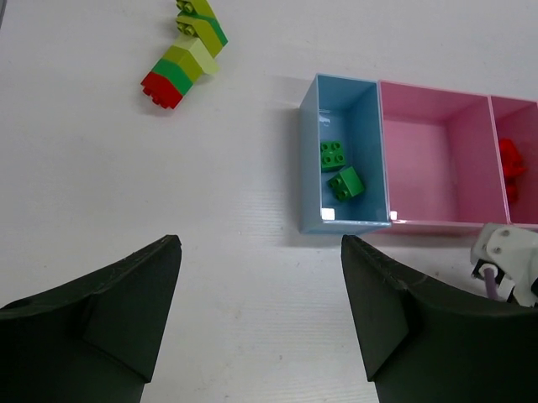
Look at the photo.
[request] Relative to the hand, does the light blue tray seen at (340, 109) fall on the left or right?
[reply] For the light blue tray seen at (340, 109), it's right.
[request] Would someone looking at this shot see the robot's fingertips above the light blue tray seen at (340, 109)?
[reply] No.
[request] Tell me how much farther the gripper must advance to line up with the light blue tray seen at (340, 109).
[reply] Roughly 28.1 centimetres.
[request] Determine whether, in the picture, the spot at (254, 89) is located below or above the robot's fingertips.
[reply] The spot at (254, 89) appears above the robot's fingertips in the picture.
